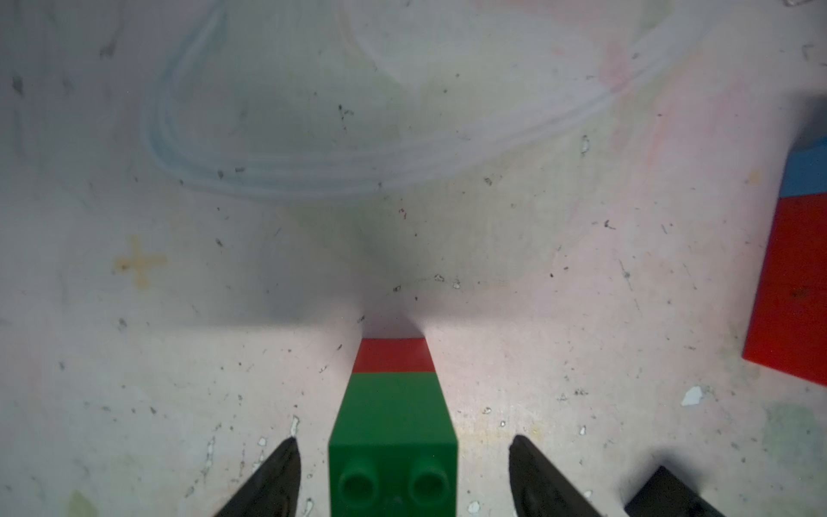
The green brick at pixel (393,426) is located 0.024 m from the end effector's fingertips.
